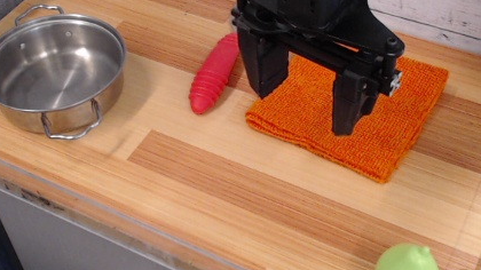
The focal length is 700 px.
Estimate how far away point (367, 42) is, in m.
0.33
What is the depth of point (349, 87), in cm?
34.2
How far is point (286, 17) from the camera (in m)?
0.35
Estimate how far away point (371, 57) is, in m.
0.34
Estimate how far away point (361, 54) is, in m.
0.34
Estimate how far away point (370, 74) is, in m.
0.34
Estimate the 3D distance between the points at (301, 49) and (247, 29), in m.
0.03
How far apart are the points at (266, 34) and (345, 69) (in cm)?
5.4
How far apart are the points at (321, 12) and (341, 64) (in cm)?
3.4
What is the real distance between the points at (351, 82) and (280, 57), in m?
0.07
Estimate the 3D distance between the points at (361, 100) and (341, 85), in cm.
1.2
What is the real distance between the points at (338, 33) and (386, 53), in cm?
2.6
